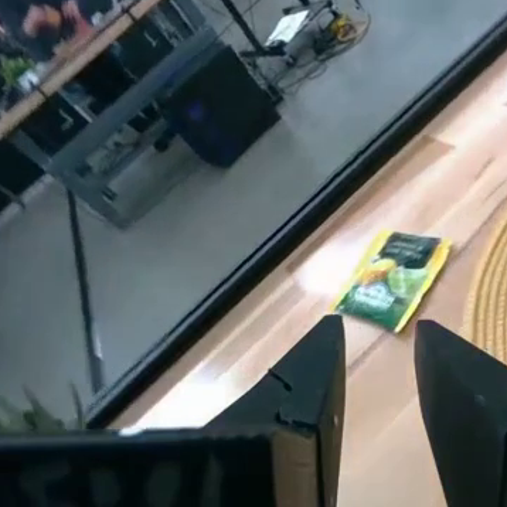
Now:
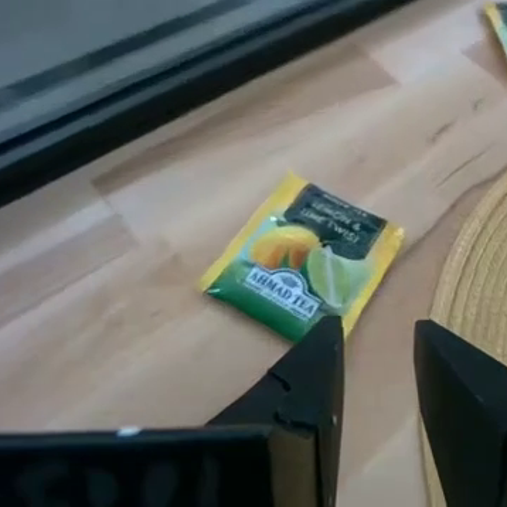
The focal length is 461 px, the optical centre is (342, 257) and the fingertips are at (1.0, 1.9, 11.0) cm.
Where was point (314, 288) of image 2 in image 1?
[392, 290]
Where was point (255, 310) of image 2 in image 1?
[359, 310]
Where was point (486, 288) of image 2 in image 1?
out of view
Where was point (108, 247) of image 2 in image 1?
[292, 299]
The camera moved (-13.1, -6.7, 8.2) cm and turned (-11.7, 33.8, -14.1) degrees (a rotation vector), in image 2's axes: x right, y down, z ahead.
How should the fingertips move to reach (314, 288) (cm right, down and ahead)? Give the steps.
Match in image 1: (392, 290)
Lens distortion: small
With the camera's turn undone = (392, 290) rotated by (11.7, -33.8, 14.1) degrees = (104, 167)
Shift in x = 104 − 314 = -210 px
Pixels from centre = 104 − 342 = -238 px
Depth = (focal length × move right − pixels from centre × move ahead) ÷ shift = (461 × (-13.1) − (-238) × 8.2) ÷ (-210) = (-6039.1 − (-1951.6)) ÷ (-210) = -4087.5 ÷ (-210) = 19.5 cm
Right of the camera = (x − centre x) × depth ÷ focal length = (314 − 342) × 19.5 ÷ 461 = -1.2 cm
Down from the camera = (y − centre y) × depth ÷ focal length = (288 − 257) × 19.5 ÷ 461 = 1.3 cm
Offset = (right, down, depth) − fingertips = (-1.2, 1.3, 19.5) − (1.0, 1.9, 11.0) = (-2.2, -0.6, 8.5) cm
Would closing now pinch that exact spot? no
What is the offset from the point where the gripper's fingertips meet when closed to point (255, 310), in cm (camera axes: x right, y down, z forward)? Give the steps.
Match in image 1: (359, 310)
Lens distortion: small
With the camera's turn undone = (359, 310) rotated by (11.7, -33.8, 14.1) degrees = (56, 179)
Shift in x = 56 − 255 = -199 px
Pixels from centre = 56 − 342 = -286 px
Depth = (focal length × move right − pixels from centre × move ahead) ÷ shift = (461 × (-13.1) − (-286) × 8.2) ÷ (-199) = (-6039.1 − (-2345.2)) ÷ (-199) = -3693.9 ÷ (-199) = 18.6 cm
Right of the camera = (x − centre x) × depth ÷ focal length = (255 − 342) × 18.6 ÷ 461 = -3.5 cm
Down from the camera = (y − centre y) × depth ÷ focal length = (310 − 257) × 18.6 ÷ 461 = 2.1 cm
Offset = (right, down, depth) − fingertips = (-3.5, 2.1, 18.6) − (1.0, 1.9, 11.0) = (-4.5, 0.2, 7.6) cm
Would closing now pinch that exact spot? no
